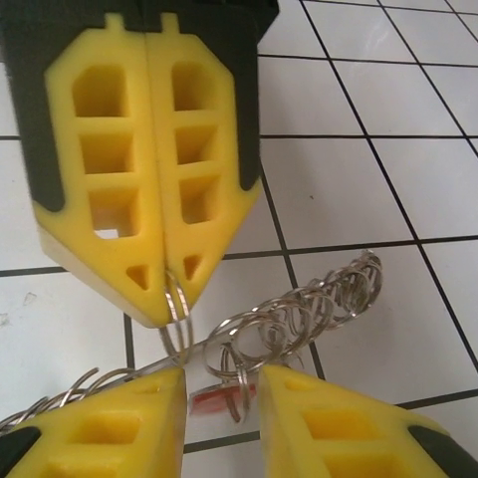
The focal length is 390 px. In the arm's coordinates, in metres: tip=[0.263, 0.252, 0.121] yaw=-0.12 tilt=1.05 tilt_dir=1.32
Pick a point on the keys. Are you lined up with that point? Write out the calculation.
Keys: pixel (220, 400)
Spot straight below the gripper: (172, 441)
Offset right in the image ≈ 0.022 m
Offset up in the image ≈ 0.019 m
Image right, in the arm's axes = (cos(yaw), sin(yaw)) = (cos(-0.12), sin(-0.12)) = (0.993, -0.120)
Image up, in the arm's axes = (-sin(yaw), cos(yaw)) = (0.120, 0.993)
Move = offset right · image right + offset up · image up = 0.022 · (0.993, -0.120) + 0.019 · (0.120, 0.993) = (0.024, 0.016) m
Goal = tip + move = (0.263, 0.252) + (0.024, 0.016) = (0.287, 0.268) m
Distance to move = √(0.024² + 0.016²) = 0.029 m
Lined up (within 0.02 m)? 0.029 ≥ 0.02, so no
